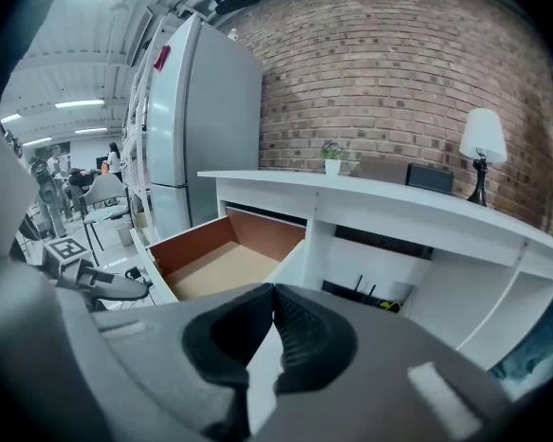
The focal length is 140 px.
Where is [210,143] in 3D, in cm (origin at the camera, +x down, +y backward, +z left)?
(-35.9, -57.8, 31.1)

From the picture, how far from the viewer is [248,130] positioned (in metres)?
0.77

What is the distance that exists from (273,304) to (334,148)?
66.8 cm

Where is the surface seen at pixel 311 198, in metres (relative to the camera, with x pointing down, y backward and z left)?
(-0.046, -0.288, -0.072)

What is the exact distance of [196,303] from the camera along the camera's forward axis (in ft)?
0.22

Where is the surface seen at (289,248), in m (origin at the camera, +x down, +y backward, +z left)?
(0.075, -0.391, -0.037)

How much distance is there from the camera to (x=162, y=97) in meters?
0.42

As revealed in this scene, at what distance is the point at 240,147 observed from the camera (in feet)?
2.46

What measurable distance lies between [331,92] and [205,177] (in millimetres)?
832

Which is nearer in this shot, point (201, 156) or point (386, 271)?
point (201, 156)

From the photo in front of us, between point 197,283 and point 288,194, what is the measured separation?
1.037 ft

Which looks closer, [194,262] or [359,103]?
[194,262]

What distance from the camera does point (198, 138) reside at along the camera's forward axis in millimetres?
521

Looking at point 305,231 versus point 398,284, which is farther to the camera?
point 398,284

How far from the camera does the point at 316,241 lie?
36.6cm

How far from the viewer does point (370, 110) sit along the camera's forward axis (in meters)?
0.54

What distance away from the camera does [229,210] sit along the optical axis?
1.549 feet

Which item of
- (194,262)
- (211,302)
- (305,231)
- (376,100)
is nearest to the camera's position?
(211,302)

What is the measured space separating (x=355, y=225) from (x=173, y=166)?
642mm

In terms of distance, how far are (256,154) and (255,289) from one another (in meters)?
0.94

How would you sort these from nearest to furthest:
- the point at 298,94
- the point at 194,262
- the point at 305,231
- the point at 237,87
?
the point at 305,231 < the point at 194,262 < the point at 237,87 < the point at 298,94

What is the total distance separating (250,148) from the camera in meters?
0.83

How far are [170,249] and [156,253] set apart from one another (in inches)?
1.44
